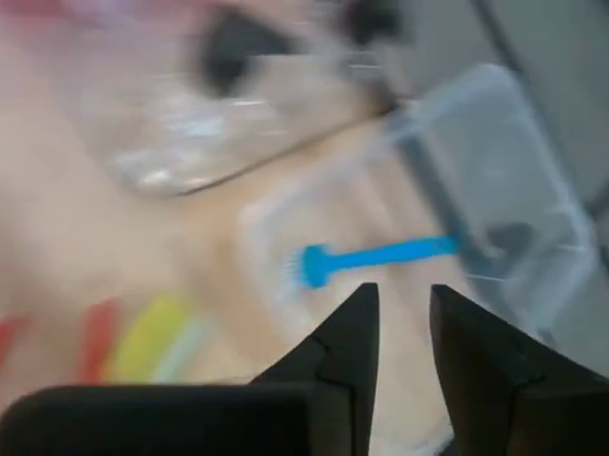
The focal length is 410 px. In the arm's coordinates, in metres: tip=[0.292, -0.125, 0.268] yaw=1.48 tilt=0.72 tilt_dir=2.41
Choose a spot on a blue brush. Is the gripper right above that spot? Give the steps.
Blue brush: at (372, 257)
Where the gripper would land: (223, 308)
Error right in the image ≈ 0.137 m
Error up in the image ≈ 0.052 m
Image right, in the arm's axes = (cos(yaw), sin(yaw)) = (cos(1.48), sin(1.48)) = (0.091, 0.996)
Image up, in the arm's axes = (-sin(yaw), cos(yaw)) = (-0.996, 0.091)
Move = error right × image right + error up × image up = 0.137 × (0.091, 0.996) + 0.052 × (-0.996, 0.091) = (-0.039, 0.141) m
Goal = tip + move = (0.292, -0.125) + (-0.039, 0.141) = (0.253, 0.016) m
Distance to move = √((-0.039)² + 0.141²) = 0.146 m
Lined up (within 0.02 m)? 0.146 ≥ 0.02, so no
